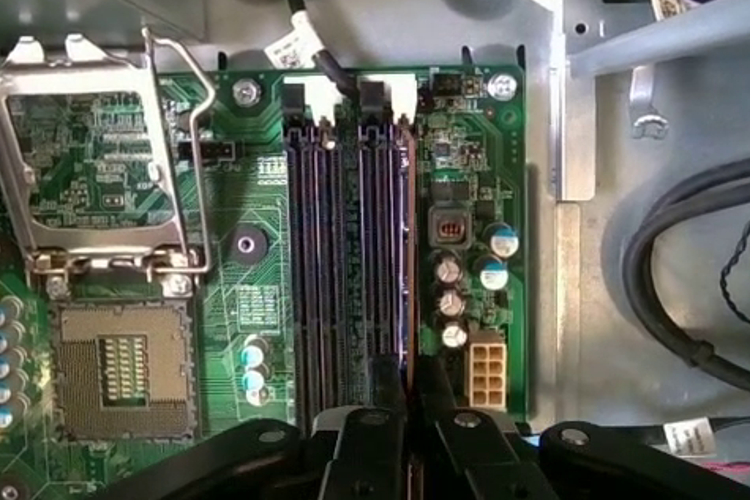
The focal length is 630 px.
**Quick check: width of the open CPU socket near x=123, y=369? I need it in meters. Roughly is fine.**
0.04 meters

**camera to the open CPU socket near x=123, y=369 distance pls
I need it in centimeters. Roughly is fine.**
18 centimeters

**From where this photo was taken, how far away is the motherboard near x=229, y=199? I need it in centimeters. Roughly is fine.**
18 centimeters

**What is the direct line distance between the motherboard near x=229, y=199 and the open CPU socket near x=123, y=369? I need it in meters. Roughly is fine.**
0.06 meters

